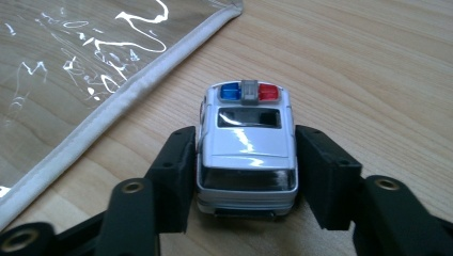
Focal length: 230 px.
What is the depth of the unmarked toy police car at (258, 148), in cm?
8.0
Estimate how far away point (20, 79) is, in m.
0.141
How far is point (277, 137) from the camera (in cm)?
8.1
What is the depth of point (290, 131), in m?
0.083
